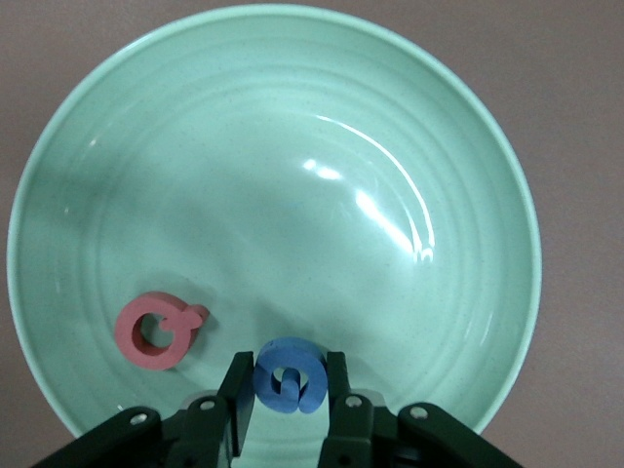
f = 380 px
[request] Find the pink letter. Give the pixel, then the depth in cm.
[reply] x=155, y=331, 16.2 cm
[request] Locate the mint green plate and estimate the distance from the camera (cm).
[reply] x=292, y=176, 15.5 cm
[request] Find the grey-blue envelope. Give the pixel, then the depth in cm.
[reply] I don't see a grey-blue envelope.
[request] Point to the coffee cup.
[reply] I can't spot any coffee cup.
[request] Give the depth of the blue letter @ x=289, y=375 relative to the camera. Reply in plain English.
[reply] Roughly 14.4 cm from the viewpoint.
